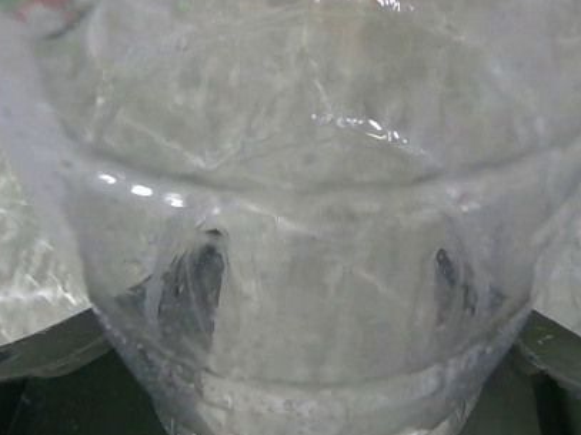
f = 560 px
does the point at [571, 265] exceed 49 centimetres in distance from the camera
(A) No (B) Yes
A
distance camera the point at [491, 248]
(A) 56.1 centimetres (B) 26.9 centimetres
B
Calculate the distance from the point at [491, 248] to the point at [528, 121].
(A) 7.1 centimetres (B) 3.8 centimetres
A
